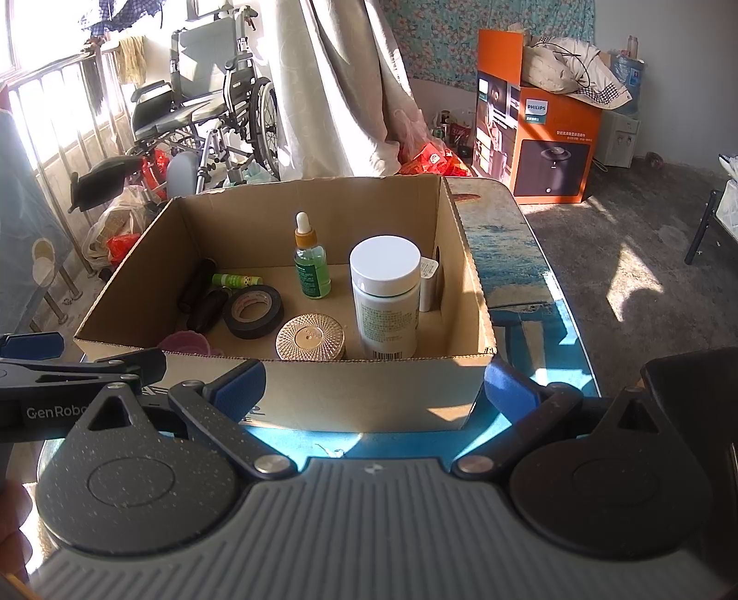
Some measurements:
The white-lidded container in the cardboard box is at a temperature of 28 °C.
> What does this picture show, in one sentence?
It shows a gripper's view of an open cardboard box of small household items on a table in a sunlit, cluttered room.
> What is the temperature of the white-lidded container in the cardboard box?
The white-lidded container is at 28 °C.
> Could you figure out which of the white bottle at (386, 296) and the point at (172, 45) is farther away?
the point at (172, 45)
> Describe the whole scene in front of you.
An open cardboard box holding a few small items, including a roll of dark tape, a dropper bottle and a white-lidded container, sits on a table with a blue patterned top. Behind it are a folded-up wheelchair by a railing, a pale curtain and a large orange and black Philips box on a grey floor. Dark gripper parts with blue pads fill the bottom of the view.
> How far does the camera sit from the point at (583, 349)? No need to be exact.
304 millimetres
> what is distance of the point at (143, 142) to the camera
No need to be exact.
1151 millimetres
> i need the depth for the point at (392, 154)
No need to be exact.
1396 millimetres
